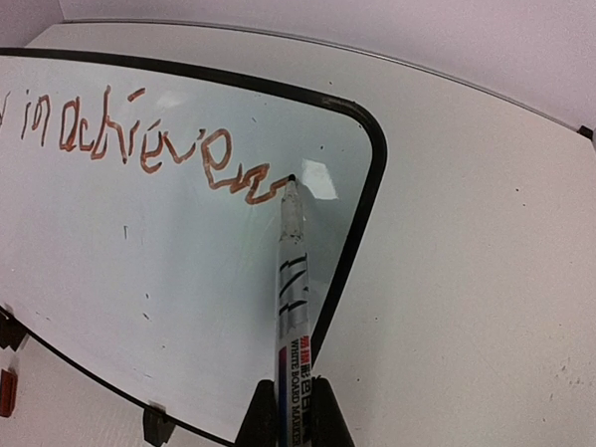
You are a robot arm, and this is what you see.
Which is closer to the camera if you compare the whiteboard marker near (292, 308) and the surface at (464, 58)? The whiteboard marker near (292, 308)
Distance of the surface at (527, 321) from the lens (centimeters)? 27.1 cm
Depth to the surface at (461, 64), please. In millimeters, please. 480 mm
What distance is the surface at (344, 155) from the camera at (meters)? 0.127 m
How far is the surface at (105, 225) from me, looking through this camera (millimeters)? 161 mm
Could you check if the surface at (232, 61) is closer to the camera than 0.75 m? Yes
